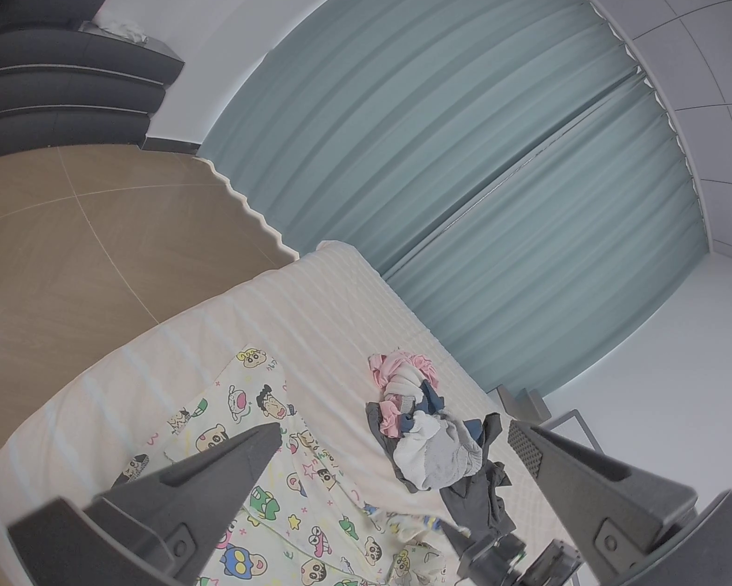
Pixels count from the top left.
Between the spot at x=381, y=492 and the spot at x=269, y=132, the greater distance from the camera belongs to the spot at x=269, y=132.
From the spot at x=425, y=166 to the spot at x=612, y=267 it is 1.483 m.
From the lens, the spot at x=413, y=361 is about 0.652 m away.
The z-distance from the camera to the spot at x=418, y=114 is 1.169 m.
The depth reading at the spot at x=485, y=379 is 1.689 m.
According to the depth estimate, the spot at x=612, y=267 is 1.179 m from the camera.
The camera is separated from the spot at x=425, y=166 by 1.269 m.
